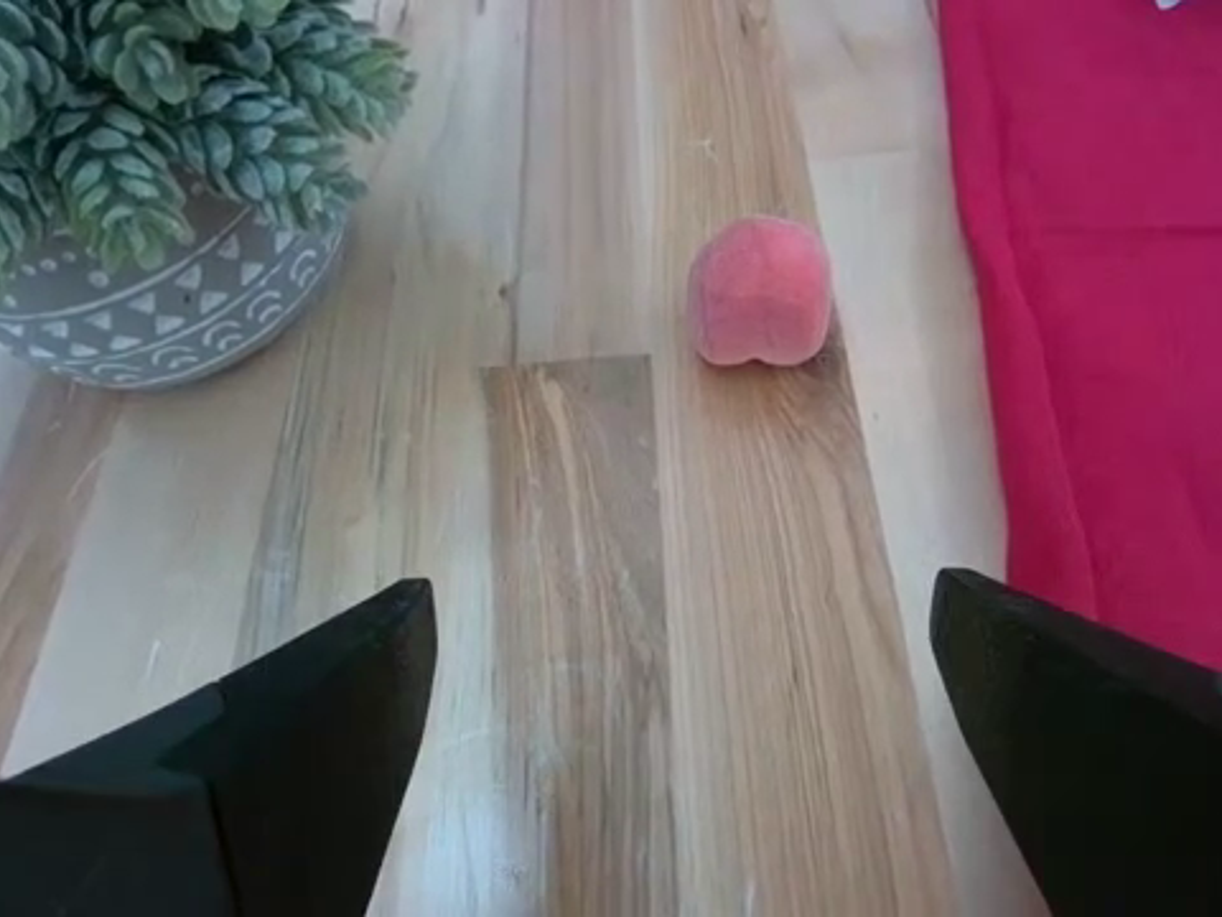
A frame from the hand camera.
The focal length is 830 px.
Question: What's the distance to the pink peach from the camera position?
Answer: ~171 mm

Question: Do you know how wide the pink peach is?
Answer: ~30 mm

